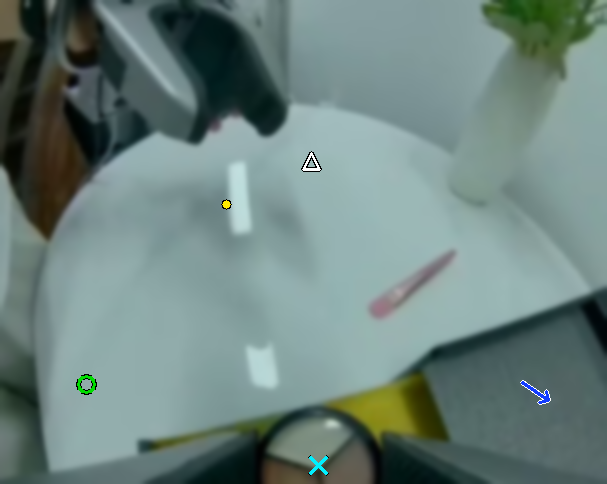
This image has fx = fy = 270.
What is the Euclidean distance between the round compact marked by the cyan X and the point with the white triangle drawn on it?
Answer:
0.321 m
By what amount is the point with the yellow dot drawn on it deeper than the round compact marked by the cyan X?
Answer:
0.193 m
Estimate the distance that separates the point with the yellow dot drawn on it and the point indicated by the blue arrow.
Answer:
0.311 m
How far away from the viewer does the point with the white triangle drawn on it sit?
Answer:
0.345 m
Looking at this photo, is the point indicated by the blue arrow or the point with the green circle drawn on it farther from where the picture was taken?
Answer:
the point with the green circle drawn on it
